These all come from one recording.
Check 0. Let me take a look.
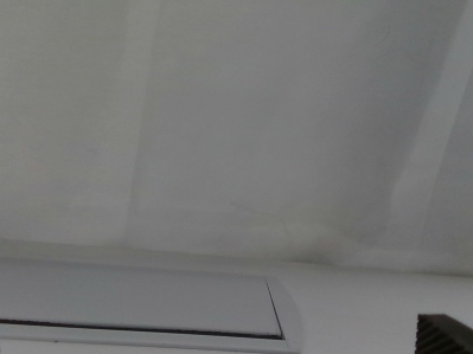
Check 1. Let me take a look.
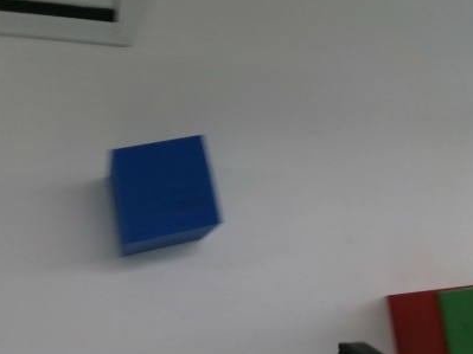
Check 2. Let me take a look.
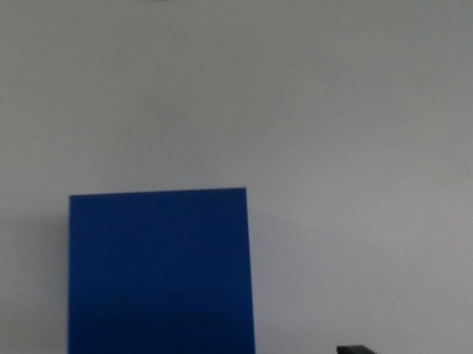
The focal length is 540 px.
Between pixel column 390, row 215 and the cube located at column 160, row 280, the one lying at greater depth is pixel column 390, row 215.
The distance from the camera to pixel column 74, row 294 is 14.1cm.
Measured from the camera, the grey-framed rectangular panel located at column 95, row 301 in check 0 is 46.1cm away.
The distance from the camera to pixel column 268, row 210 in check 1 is 30.8cm.
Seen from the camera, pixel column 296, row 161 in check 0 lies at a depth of 55.1cm.
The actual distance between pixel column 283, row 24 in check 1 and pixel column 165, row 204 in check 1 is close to 14.5cm.
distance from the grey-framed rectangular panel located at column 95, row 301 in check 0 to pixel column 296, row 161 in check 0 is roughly 23.8cm
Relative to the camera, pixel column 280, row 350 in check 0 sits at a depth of 43.7cm.
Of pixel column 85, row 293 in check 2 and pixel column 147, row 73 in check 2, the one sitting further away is pixel column 147, row 73 in check 2.
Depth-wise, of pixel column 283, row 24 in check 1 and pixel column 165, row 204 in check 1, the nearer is pixel column 165, row 204 in check 1.
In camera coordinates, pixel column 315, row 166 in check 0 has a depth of 55.6cm.
